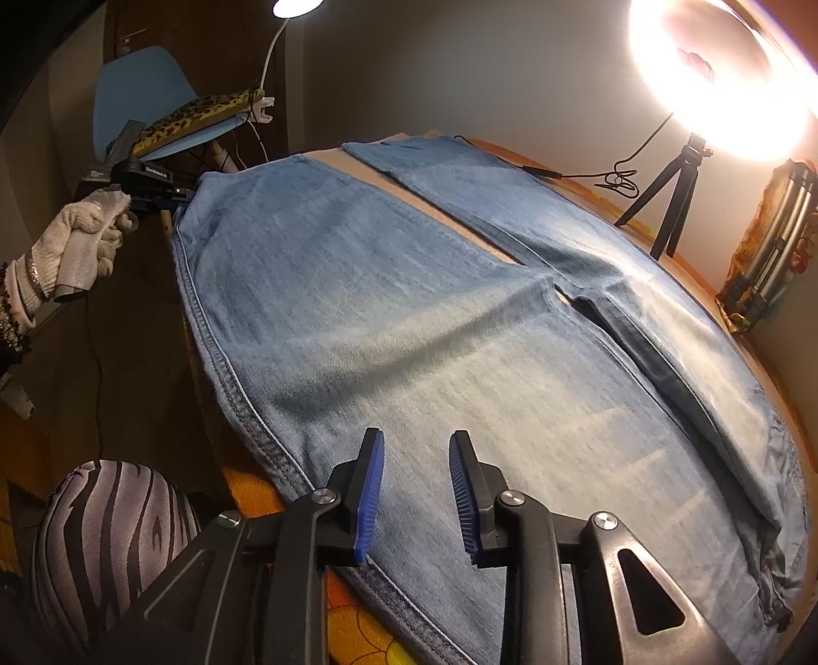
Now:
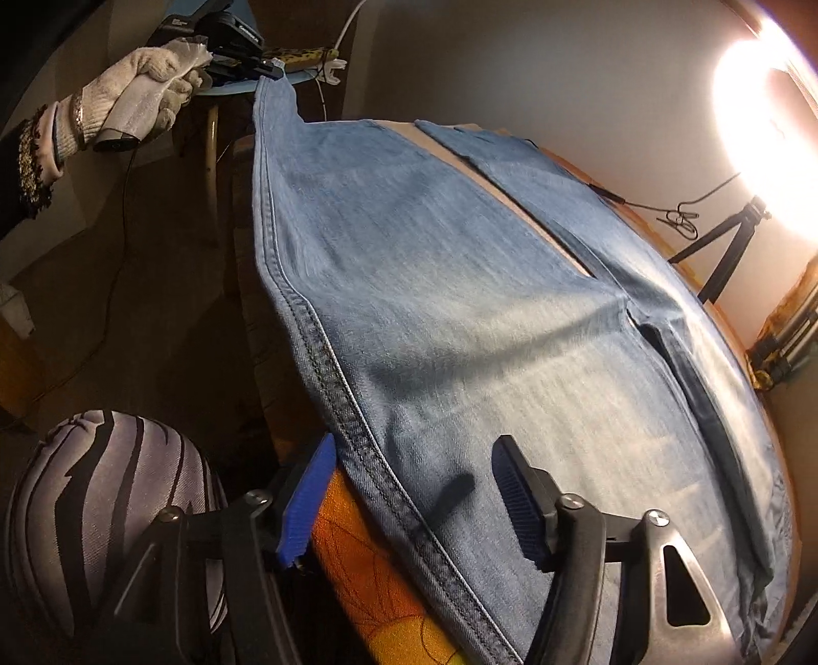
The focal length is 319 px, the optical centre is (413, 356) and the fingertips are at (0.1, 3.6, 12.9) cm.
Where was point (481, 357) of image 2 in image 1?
[372, 372]
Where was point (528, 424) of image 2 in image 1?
[438, 424]
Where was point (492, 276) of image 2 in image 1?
[402, 290]
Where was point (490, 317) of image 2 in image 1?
[378, 333]
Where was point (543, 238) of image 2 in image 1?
[461, 236]
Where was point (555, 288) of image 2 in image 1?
[466, 286]
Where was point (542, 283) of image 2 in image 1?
[454, 283]
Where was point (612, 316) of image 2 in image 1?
[535, 298]
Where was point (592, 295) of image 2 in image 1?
[505, 283]
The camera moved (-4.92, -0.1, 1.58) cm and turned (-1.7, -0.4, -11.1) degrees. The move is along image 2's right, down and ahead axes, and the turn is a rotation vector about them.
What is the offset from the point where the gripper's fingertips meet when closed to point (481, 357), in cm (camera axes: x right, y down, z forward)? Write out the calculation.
Same point in image 1: (372, 372)
Lens distortion: small
Without the rotation = (372, 372) rotated by (1.7, 0.4, 11.1) degrees = (373, 355)
Disparity in x = 373 − 481 = -108 px
Pixels from centre = 373 − 413 = -40 px
Depth = (focal length × move right − pixels from centre × move ahead) / disparity = (319 × (-4.92) − (-40) × 1.58) / (-108) = (-1569.48 − (-63.2)) / (-108) = -1506.28 / (-108) = 13.9 cm
Right of the camera = (x − centre x) × depth / focal length = (481 − 413) × 13.9 / 319 = 3.0 cm
Down from the camera = (y − centre y) × depth / focal length = (357 − 356) × 13.9 / 319 = 0.0 cm
Offset = (right, down, depth) − fingertips = (3.0, 0.0, 13.9) − (0.1, 3.6, 12.9) = (2.9, -3.6, 1.0) cm
Would closing now pinch that exact spot? no
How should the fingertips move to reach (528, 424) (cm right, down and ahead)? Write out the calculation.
Same point in image 1: (438, 424)
Lens distortion: too large to triangulate
Estimated depth ≈ 14.5 cm
Right of the camera ≈ 5.6 cm
Down from the camera ≈ 3.3 cm
Offset = (right, down, depth) − fingertips = (5.6, 3.3, 14.5) − (0.1, 3.6, 12.9) = (5.5, -0.3, 1.6) cm
Would closing now pinch that exact spot? no
